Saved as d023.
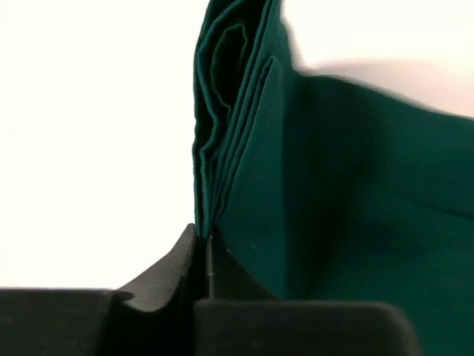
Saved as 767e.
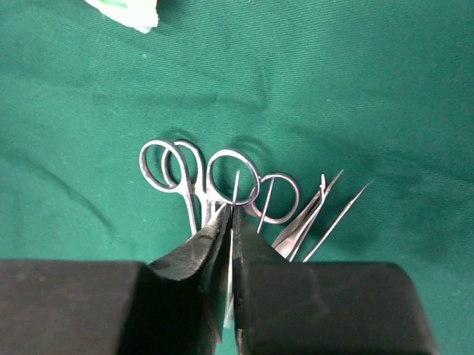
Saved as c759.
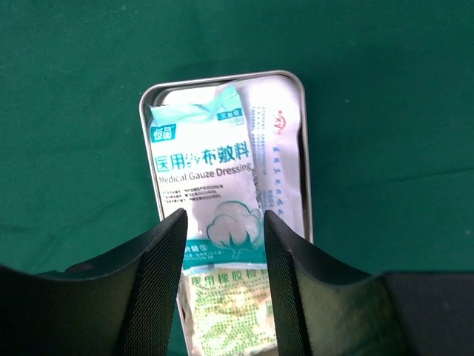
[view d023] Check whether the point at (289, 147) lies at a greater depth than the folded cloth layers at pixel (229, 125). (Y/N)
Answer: Y
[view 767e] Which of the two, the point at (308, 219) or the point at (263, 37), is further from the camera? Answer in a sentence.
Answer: I think the point at (308, 219).
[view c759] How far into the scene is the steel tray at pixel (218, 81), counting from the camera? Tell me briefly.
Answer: Estimated at 17.8 cm.
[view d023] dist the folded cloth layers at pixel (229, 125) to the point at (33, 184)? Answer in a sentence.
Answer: That's roughly 34.6 cm.
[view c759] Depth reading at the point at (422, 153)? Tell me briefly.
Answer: Around 19.7 cm.
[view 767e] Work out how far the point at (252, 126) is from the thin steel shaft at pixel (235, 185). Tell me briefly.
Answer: 3.3 cm or so.
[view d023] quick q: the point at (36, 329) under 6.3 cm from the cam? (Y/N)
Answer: Y
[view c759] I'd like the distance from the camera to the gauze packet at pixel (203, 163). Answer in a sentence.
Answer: The depth is 15.6 cm.
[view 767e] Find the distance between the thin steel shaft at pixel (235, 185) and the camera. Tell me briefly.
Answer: Roughly 15.1 cm.
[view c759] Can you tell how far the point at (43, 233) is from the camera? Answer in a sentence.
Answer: I'd estimate 19.7 cm.
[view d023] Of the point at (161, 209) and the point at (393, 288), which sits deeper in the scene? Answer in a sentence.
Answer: The more distant is the point at (161, 209).
